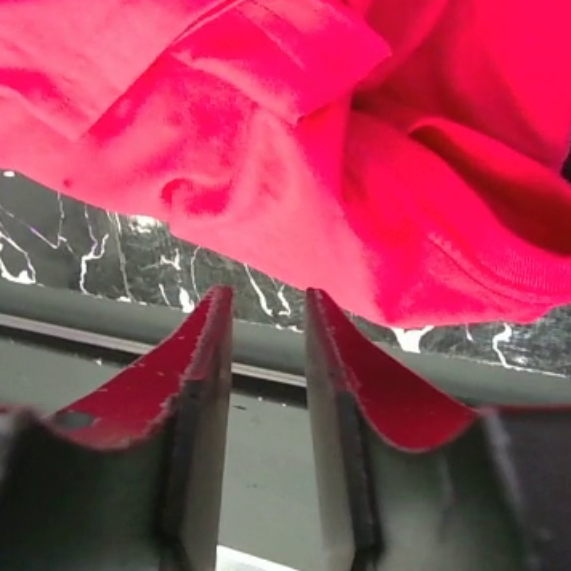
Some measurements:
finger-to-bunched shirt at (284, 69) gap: 7.2 cm
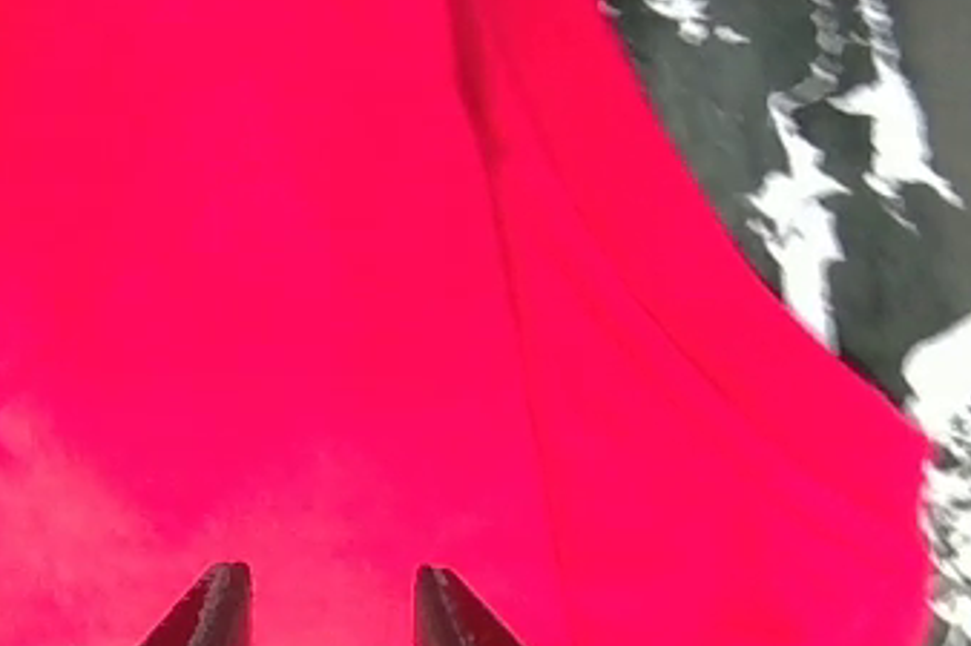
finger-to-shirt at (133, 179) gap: 7.0 cm
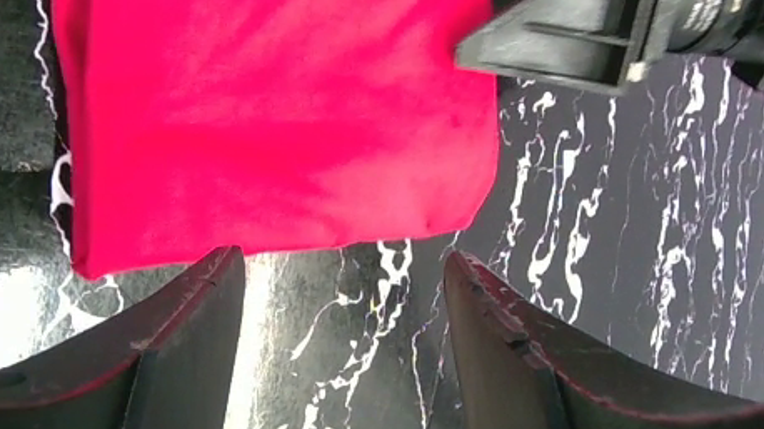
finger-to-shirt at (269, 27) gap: 15.0 cm
